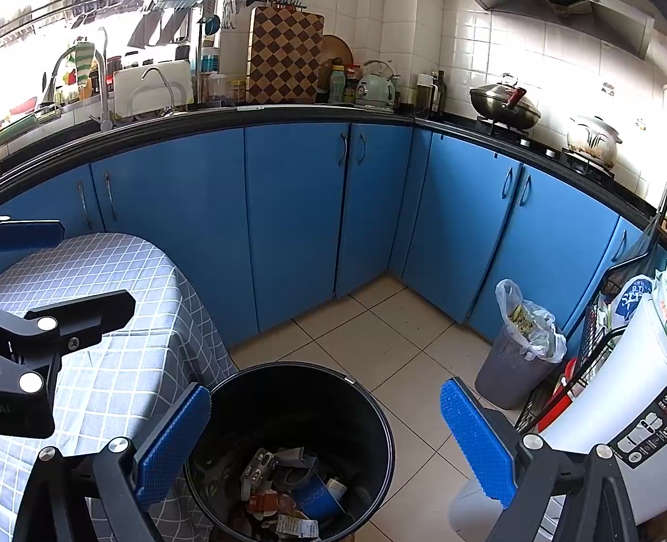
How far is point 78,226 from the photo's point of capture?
1.490 feet

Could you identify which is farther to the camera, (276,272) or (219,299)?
(276,272)

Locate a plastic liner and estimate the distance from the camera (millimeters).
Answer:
(516, 353), 753 millimeters

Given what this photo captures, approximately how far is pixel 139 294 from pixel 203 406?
300 millimetres

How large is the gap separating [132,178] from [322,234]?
2.115 feet

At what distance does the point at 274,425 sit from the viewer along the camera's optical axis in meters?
0.404

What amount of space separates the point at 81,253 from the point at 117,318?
46.9 centimetres

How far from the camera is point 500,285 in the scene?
2.703ft

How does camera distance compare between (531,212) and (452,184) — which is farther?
(452,184)

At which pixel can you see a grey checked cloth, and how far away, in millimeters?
[120, 365], 225 millimeters

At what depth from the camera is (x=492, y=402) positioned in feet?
2.892

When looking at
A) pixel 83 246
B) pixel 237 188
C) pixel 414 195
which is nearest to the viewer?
pixel 83 246

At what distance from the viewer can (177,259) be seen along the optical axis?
0.680 m

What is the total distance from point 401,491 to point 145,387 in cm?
75.0

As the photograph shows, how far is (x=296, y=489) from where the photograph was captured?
36.4cm

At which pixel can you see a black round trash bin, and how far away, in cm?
[373,419], 29.8 cm

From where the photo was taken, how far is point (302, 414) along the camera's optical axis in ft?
1.257

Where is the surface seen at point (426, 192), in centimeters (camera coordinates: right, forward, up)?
(37.6, 112.9, 32.4)

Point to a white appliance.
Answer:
(621,429)

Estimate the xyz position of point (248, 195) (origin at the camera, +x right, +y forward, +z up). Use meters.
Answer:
(-0.224, 0.747, 0.205)

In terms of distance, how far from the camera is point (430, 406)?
0.877 metres
